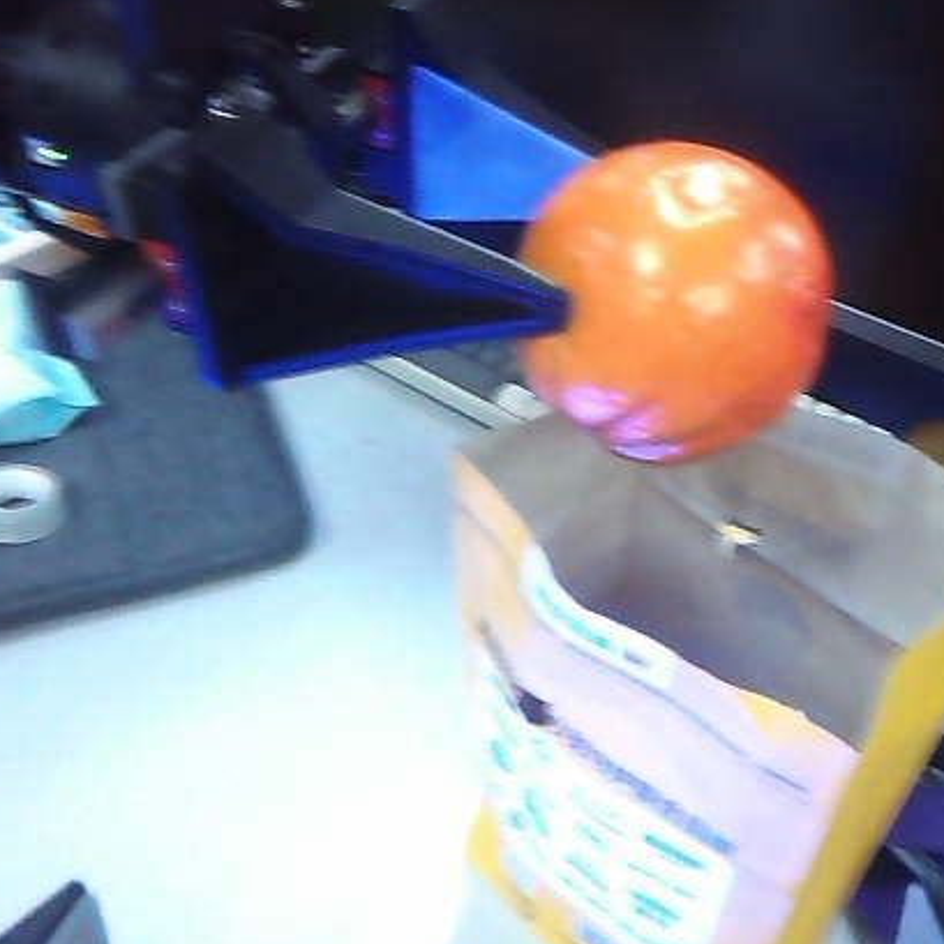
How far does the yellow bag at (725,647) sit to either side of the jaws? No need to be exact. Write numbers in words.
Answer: Five centimetres right.
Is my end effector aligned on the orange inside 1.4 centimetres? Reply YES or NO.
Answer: NO.
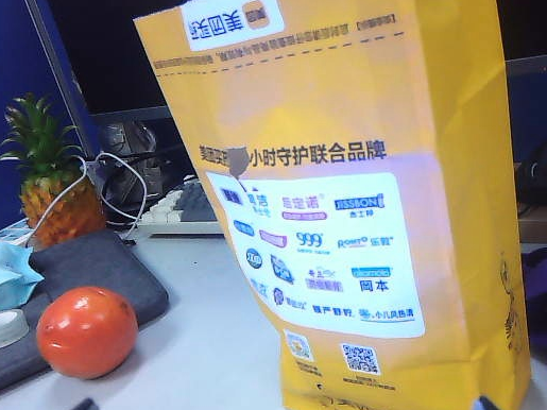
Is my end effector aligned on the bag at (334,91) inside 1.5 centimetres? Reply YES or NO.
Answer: NO.
